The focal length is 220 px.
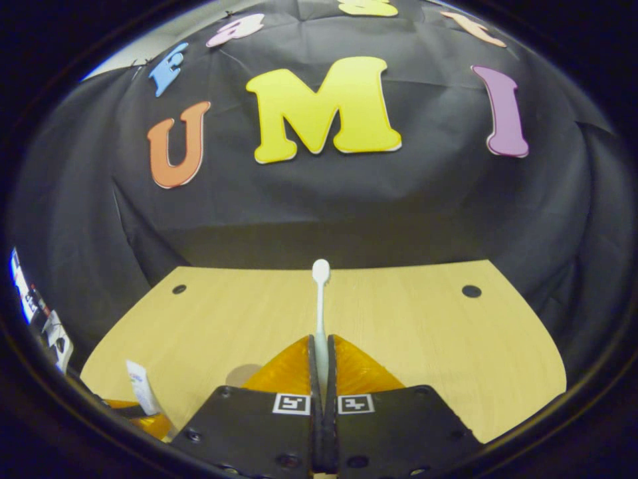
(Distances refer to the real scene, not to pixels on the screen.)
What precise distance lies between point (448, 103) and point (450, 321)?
1.812 feet

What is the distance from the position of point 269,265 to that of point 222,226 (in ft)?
0.631

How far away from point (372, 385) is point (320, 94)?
1.843 feet

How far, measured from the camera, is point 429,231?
1.610 ft

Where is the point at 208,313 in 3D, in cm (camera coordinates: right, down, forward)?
(-28.3, 20.9, 46.1)

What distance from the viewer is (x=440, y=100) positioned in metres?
0.327

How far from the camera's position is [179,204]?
22.13 inches

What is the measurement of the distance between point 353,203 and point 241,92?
46.9 cm

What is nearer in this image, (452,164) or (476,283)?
(452,164)

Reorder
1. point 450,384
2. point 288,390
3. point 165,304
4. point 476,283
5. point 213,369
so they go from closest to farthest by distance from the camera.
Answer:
point 288,390 → point 450,384 → point 213,369 → point 476,283 → point 165,304

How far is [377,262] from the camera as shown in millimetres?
570

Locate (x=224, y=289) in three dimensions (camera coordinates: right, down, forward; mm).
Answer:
(-270, 160, 553)

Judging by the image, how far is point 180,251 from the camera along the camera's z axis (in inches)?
25.60

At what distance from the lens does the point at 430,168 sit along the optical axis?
407 mm

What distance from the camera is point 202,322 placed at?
428 millimetres

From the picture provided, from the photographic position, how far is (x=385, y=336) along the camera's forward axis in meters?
0.357

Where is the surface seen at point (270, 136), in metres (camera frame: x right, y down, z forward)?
(-0.121, -0.285, 0.458)

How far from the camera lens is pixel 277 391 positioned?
0.073 meters

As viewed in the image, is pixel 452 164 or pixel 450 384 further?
pixel 452 164

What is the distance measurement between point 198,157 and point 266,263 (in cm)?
41.6

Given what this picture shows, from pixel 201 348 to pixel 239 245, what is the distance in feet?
1.143

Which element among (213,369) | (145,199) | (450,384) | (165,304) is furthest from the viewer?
(145,199)
